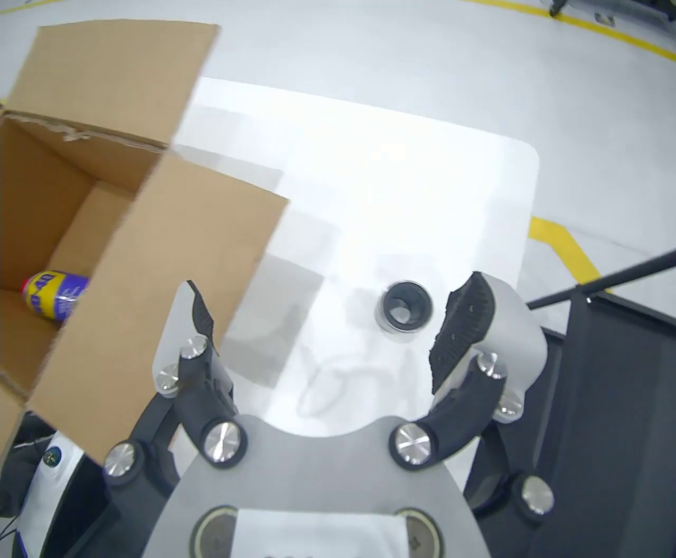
What is the depth value of the blue spray can at (54, 297) in mm? 285
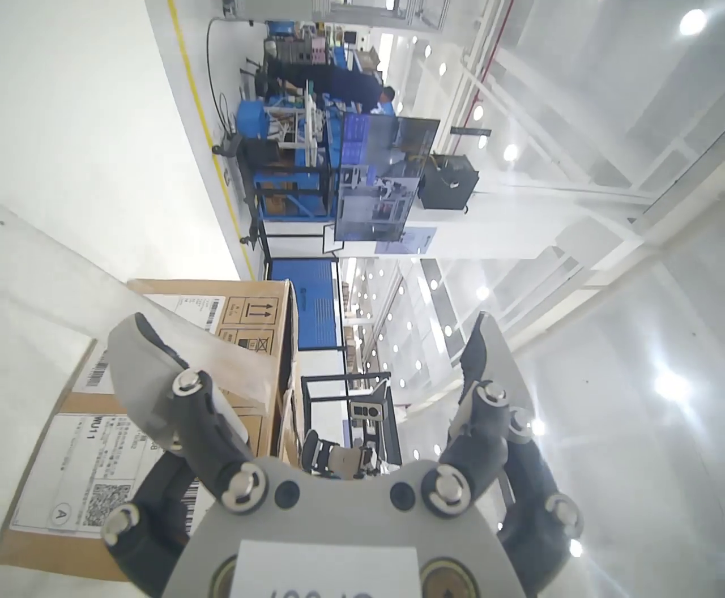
What is the depth value of the spot at pixel (363, 139) in mm? 2303
